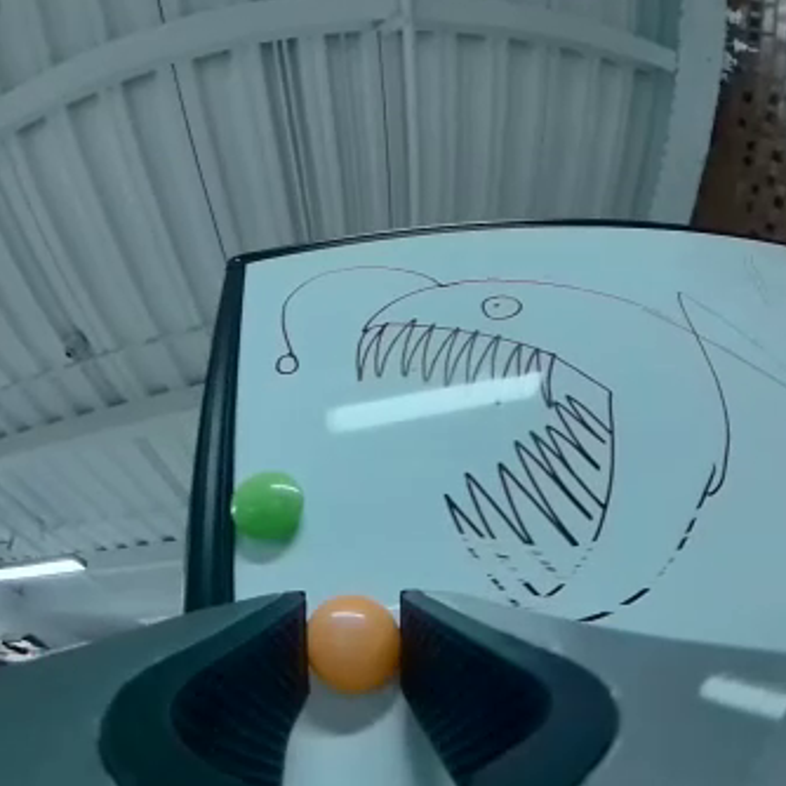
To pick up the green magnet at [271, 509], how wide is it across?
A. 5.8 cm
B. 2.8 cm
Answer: B.
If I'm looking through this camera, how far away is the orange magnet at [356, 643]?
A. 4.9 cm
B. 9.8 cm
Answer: B.
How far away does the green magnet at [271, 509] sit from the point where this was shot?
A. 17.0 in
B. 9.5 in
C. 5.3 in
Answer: C.
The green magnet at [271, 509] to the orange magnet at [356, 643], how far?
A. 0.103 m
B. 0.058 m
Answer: B.
